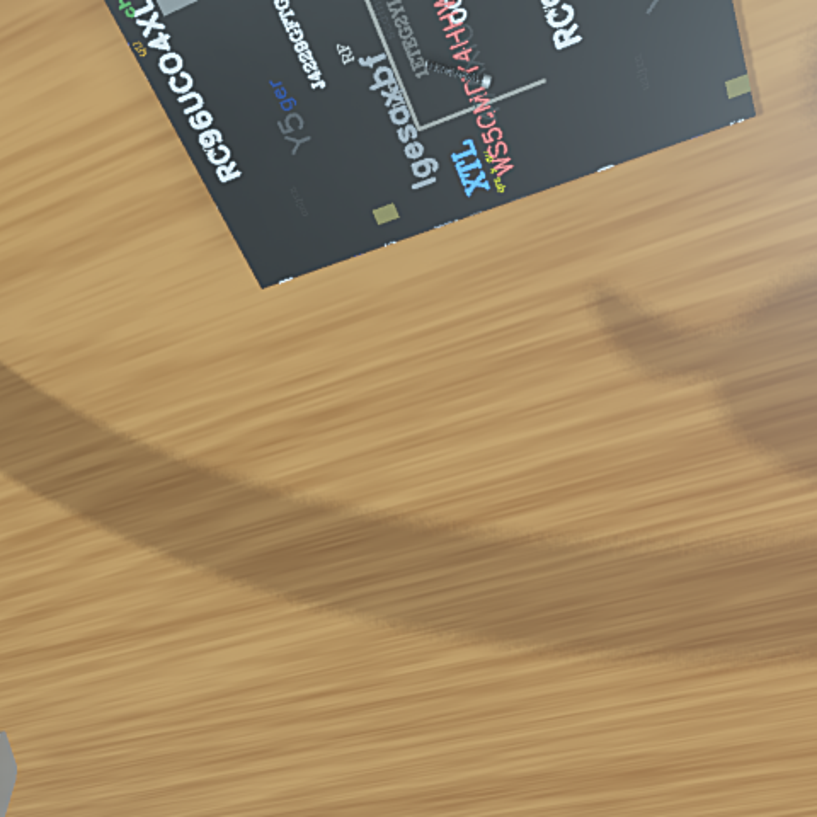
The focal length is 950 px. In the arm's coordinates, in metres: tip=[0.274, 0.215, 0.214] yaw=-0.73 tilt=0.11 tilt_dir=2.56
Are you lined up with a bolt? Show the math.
Bolt: at (462, 74)
Going straight down, the gripper lands at: (468, 58)
Error right in the picture ~ -0.002 m
Error up in the picture ~ -0.005 m
Picture right, in the arm's axes = (cos(yaw), sin(yaw)) = (cos(-0.73), sin(-0.73)) = (0.745, -0.667)
Picture up, in the arm's axes = (-sin(yaw), cos(yaw)) = (0.667, 0.745)
Move = error right * picture right + error up * picture up = -0.002 * (0.745, -0.667) + (-0.005) * (0.667, 0.745) = (-0.005, -0.002) m
New position = tip + move = (0.274, 0.215) + (-0.005, -0.002) = (0.269, 0.213) m
Length of the move = sqrt((-0.005)**2 + (-0.002)**2) = 0.005 m
Lined up (within 0.02 m)? 0.005 < 0.02, so yes
